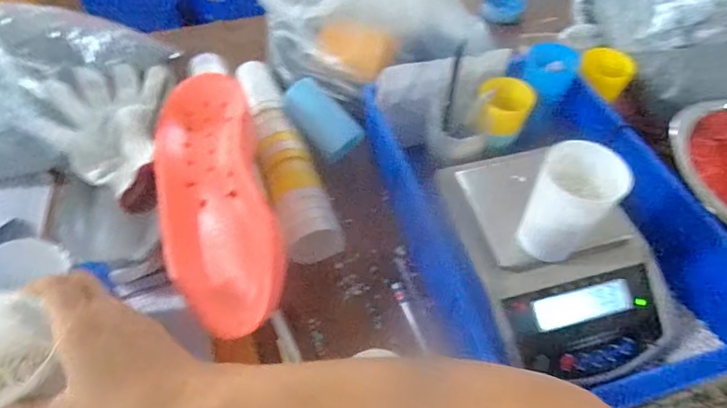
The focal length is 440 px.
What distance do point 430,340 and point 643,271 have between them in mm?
219

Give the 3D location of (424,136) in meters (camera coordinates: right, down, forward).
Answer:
(0.073, -0.081, 0.532)

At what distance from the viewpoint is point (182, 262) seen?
0.446 m

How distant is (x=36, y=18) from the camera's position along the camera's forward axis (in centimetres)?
61.6

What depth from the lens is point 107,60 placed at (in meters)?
0.607

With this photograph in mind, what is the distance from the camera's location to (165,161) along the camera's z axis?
48.0 cm

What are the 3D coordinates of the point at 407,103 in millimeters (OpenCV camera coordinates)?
(55, -123, 544)

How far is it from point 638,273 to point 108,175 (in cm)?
57.5

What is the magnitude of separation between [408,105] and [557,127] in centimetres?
18.8

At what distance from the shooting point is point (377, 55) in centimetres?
62.3

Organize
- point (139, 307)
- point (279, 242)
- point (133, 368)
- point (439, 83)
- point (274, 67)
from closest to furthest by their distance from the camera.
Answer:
point (133, 368) < point (279, 242) < point (139, 307) < point (439, 83) < point (274, 67)

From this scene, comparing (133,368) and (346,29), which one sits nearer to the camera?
(133,368)

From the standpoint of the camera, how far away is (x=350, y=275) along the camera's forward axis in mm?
505

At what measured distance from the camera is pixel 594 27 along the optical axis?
26.41 inches

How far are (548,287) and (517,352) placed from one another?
69 millimetres

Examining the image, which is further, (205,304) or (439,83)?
(439,83)

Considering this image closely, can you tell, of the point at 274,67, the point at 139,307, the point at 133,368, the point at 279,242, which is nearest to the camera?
the point at 133,368

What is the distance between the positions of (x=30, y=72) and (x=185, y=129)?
0.749 feet

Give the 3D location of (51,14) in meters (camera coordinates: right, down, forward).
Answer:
(-0.448, -0.273, 0.637)

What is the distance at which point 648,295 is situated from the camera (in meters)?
0.430

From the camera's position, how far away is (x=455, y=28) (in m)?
0.576

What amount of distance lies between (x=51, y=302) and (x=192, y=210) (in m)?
0.203

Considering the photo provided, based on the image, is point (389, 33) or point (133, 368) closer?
point (133, 368)
